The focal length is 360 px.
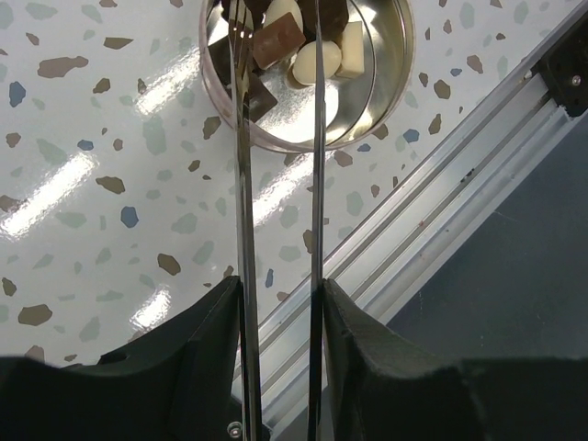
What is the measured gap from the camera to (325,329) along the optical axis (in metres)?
0.12

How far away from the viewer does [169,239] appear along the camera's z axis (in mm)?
272

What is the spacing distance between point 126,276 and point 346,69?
225 millimetres

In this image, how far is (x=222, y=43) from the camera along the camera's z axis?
23.0 cm

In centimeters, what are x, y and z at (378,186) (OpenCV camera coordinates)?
(6.8, -3.2, 31.2)

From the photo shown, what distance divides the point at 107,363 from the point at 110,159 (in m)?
0.22

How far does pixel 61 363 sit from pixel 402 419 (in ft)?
0.98

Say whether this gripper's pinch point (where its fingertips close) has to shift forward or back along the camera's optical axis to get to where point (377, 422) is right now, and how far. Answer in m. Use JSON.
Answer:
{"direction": "back", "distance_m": 0.092}

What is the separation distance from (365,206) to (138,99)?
7.68 inches

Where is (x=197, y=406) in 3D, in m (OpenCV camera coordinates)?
(-0.023, 0.041, 0.080)

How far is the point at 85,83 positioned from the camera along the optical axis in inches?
9.44

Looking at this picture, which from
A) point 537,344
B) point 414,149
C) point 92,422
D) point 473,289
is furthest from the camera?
point 537,344

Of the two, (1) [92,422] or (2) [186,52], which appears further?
(2) [186,52]

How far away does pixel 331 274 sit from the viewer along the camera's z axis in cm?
31.0

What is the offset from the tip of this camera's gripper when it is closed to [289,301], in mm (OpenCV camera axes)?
(0, 42, 157)

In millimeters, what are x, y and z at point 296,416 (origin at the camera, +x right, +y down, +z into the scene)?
(-3, 175, 323)

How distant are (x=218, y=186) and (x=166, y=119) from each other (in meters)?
0.06

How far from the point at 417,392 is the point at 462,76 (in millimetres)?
341

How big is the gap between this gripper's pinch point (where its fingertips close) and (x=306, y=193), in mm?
156

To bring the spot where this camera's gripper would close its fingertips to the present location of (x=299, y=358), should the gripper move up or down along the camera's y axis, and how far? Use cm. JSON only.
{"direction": "down", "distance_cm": 9.5}

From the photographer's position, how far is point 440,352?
14.09 inches

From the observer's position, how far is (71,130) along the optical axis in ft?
0.79

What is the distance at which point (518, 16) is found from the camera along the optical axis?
323 millimetres

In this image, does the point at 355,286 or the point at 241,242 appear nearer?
the point at 241,242

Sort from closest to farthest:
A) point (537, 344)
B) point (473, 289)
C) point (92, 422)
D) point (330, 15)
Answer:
point (92, 422) → point (330, 15) → point (473, 289) → point (537, 344)

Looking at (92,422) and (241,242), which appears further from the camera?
(241,242)

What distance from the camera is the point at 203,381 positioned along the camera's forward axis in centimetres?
8.4
